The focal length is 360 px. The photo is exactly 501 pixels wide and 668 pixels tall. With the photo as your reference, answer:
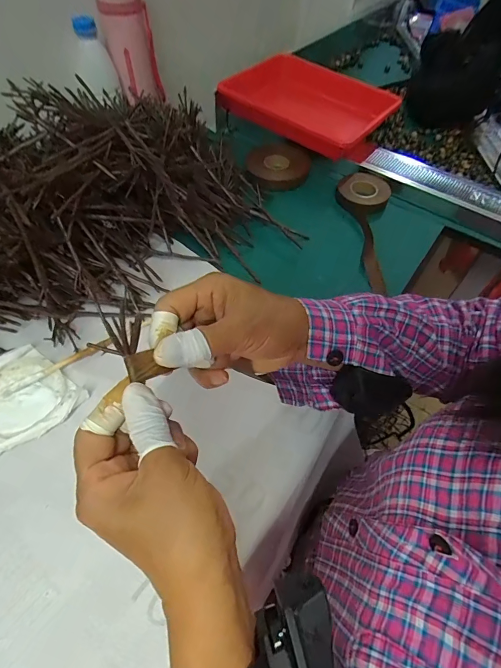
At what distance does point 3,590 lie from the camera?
0.944 feet

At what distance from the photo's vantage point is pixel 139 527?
0.18 m

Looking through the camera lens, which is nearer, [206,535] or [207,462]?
[206,535]

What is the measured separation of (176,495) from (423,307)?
0.859 ft

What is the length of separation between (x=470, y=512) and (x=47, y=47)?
29.71 inches

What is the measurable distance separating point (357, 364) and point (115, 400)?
0.567 ft

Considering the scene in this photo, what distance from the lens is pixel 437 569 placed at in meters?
0.20

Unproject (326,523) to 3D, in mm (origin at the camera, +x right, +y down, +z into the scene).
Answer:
(73, 182, 347)

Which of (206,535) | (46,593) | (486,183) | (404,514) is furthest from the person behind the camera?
(486,183)

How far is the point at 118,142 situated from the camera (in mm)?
405

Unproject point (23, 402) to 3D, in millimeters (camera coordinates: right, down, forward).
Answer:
(-234, 70, 372)

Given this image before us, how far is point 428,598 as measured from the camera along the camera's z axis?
196 mm

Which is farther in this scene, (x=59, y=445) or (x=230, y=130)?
(x=230, y=130)

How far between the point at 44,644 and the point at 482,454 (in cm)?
33.6

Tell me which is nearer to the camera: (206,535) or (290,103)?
(206,535)

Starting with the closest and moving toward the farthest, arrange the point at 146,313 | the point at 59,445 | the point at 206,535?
1. the point at 206,535
2. the point at 59,445
3. the point at 146,313

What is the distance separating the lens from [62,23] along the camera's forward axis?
52.1cm

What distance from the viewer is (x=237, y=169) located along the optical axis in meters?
0.55

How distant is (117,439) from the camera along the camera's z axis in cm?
22.1

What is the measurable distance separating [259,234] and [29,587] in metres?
0.46

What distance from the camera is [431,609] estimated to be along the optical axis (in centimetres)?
19.0

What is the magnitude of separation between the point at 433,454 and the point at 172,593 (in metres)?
0.18

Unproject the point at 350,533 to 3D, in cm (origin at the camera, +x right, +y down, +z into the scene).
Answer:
(8.2, 16.3, 29.6)
